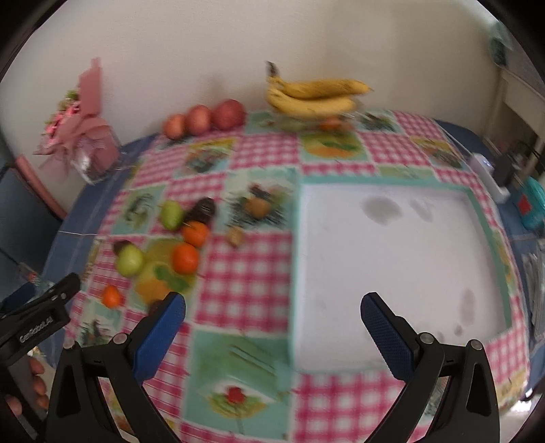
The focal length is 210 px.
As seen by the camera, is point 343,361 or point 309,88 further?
point 309,88

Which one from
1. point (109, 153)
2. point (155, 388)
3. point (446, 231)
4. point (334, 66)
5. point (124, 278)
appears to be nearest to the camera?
point (155, 388)

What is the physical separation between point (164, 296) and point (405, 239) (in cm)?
32.1

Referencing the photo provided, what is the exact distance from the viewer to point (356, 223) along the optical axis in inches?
9.96

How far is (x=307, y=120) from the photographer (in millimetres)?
342

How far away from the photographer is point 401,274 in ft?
0.675

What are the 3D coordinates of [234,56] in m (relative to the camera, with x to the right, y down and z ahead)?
(-0.090, -0.426, 0.362)

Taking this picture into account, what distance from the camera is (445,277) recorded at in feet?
0.619

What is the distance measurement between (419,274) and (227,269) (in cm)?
23.4

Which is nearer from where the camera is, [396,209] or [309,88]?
[396,209]

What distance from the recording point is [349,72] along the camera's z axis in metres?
0.362

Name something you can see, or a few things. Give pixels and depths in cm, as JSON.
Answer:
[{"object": "white tray", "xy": [391, 266], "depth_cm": 21.3}]

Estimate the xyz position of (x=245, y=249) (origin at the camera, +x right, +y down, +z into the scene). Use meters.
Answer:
(-0.032, 0.019, 0.262)

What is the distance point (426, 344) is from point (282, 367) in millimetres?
161

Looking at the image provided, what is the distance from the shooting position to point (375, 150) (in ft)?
1.052

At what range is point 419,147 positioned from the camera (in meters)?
0.319

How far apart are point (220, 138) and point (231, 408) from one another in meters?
0.486

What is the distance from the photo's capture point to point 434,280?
0.191 m
